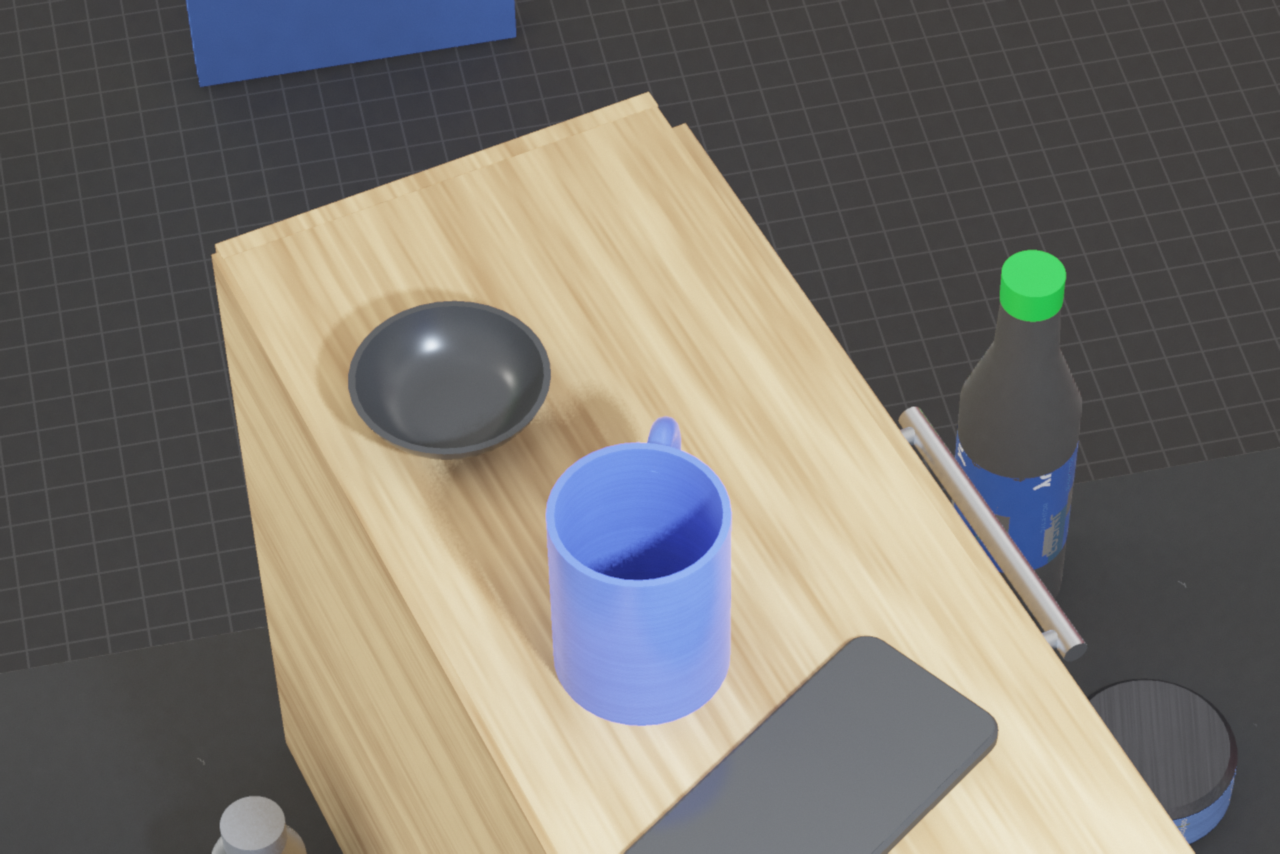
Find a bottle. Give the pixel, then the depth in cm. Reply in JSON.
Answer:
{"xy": [1024, 419], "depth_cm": 177.3}

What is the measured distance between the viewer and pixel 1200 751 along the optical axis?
70.43 inches

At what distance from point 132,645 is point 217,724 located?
48.36 inches

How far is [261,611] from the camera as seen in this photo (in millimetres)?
3082

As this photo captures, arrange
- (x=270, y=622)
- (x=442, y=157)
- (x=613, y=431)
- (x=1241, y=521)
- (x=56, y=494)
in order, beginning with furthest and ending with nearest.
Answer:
(x=442, y=157)
(x=56, y=494)
(x=1241, y=521)
(x=270, y=622)
(x=613, y=431)

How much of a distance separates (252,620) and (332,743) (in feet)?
4.495

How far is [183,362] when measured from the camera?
3.264 metres

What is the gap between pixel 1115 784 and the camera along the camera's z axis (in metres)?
1.385

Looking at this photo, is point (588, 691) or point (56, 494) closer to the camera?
point (588, 691)

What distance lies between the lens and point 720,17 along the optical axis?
139.39 inches

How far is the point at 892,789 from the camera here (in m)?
1.375

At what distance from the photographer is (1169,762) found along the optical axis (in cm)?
178.5

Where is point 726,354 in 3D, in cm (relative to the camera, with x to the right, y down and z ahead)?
(3.6, -3.0, 152.8)

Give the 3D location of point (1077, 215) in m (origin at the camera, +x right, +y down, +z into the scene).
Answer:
(0.402, -0.194, 3.364)

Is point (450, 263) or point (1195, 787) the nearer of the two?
point (450, 263)

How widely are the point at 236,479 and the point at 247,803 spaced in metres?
1.488

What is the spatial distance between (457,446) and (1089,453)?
5.743ft

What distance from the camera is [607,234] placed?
157.3 centimetres
